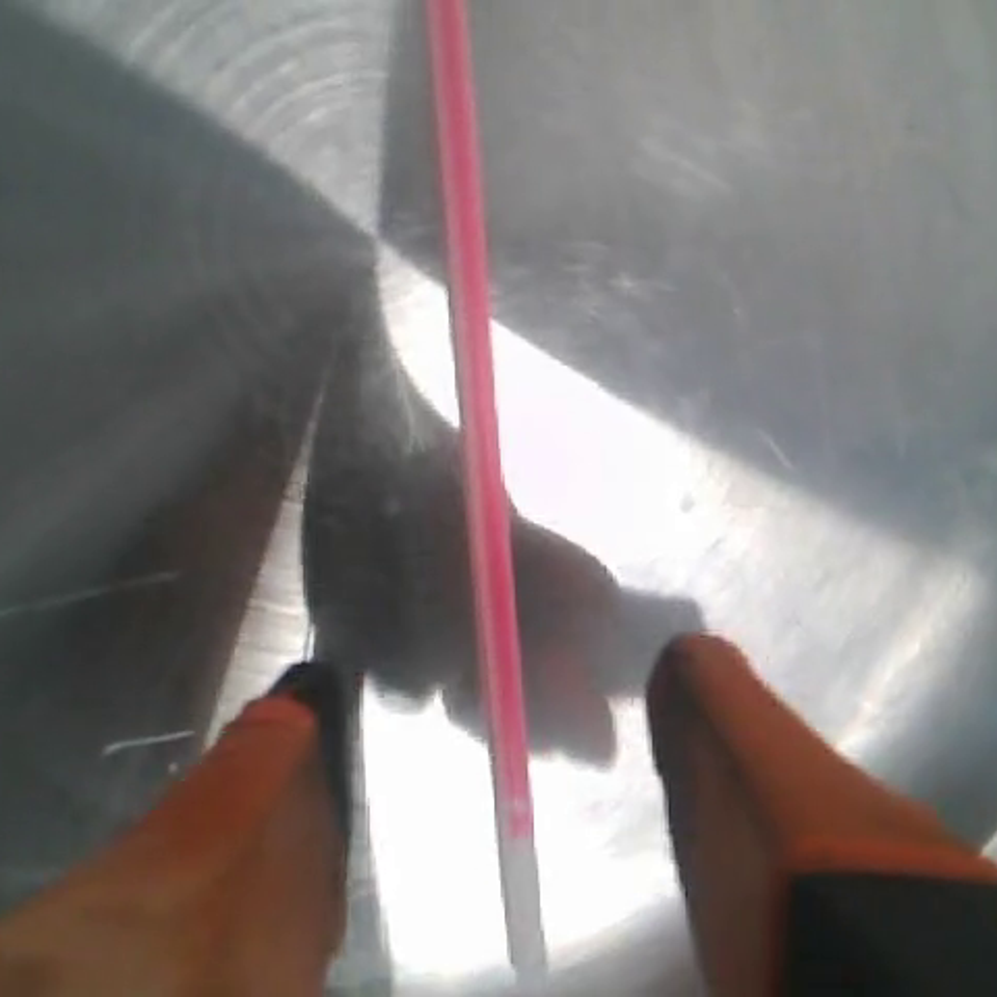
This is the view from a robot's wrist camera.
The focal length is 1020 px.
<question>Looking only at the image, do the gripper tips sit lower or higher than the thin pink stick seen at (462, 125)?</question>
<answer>lower</answer>
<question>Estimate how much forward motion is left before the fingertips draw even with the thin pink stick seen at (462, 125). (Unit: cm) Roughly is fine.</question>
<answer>5 centimeters</answer>
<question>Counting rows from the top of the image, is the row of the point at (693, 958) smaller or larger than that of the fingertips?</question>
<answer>larger</answer>
